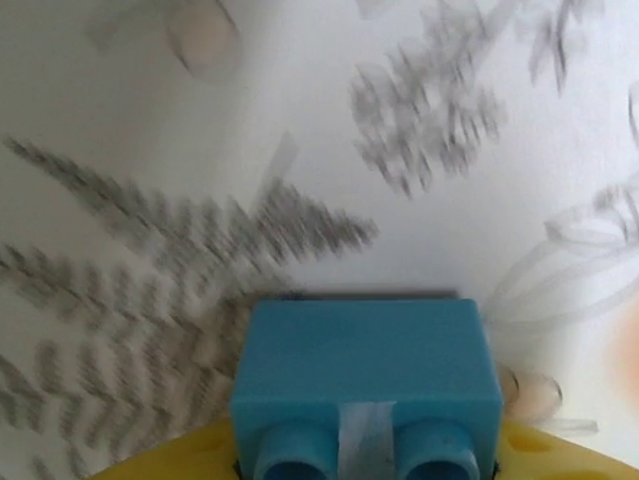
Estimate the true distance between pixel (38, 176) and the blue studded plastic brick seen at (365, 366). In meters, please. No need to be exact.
0.05 m

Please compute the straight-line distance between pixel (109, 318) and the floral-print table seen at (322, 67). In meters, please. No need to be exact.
0.05 m

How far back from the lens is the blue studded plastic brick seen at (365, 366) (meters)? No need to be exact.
0.07 m

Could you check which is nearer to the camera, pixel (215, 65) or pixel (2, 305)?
pixel (215, 65)

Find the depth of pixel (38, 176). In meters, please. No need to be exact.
0.08 m

